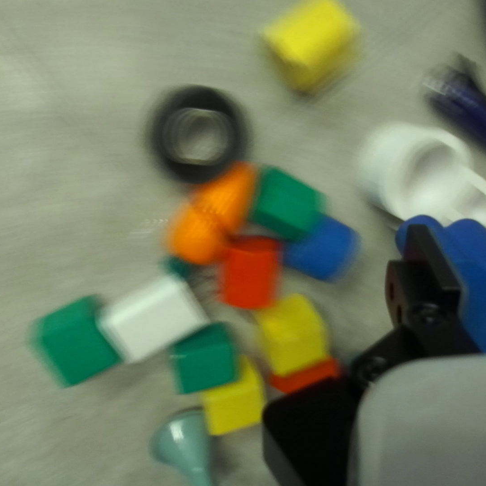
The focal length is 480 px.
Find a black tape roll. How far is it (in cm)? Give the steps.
Location: (197, 127)
Opposite edges: (167, 95), (228, 168)
Size in pixels = √((228 − 167)² + (168 − 95)²) = 95 px
Real size ≈ 5.2 cm
Distance from the camera = focal length × real size ÷ size in pixels = 480 × 5.2 ÷ 95 = 26.3 cm
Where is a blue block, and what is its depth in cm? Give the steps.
Location: (320, 255)
Opposite edges: (308, 274), (336, 221)
Size in pixels = √((336 − 308)² + (274 − 221)²) = 60 px
Real size ≈ 4.2 cm
Distance from the camera = focal length × real size ÷ size in pixels = 480 × 4.2 ÷ 60 = 33.6 cm
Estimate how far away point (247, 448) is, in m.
0.404
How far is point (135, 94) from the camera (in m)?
0.282
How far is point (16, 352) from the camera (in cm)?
30.8
